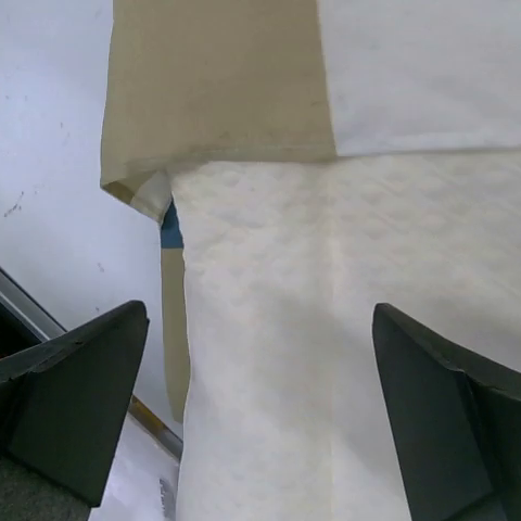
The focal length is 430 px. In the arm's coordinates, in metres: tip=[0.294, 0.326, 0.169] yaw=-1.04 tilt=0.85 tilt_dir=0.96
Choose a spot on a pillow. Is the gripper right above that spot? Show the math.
Pillow: pixel (276, 293)
Going straight down, the gripper lands at: (330, 275)
Error right in the picture ≈ -0.024 m
Error up in the picture ≈ -0.009 m
Picture right, in the arm's axes = (cos(yaw), sin(yaw)) = (cos(-1.04), sin(-1.04)) = (0.506, -0.862)
Picture up, in the arm's axes = (-sin(yaw), cos(yaw)) = (0.862, 0.506)
Move = error right × picture right + error up × picture up = -0.024 × (0.506, -0.862) + (-0.009) × (0.862, 0.506) = (-0.020, 0.016) m
Goal = tip + move = (0.294, 0.326) + (-0.020, 0.016) = (0.274, 0.342) m
Distance to move = √((-0.020)² + 0.016²) = 0.026 m
Lined up (within 0.02 m)? 0.026 ≥ 0.02, so no
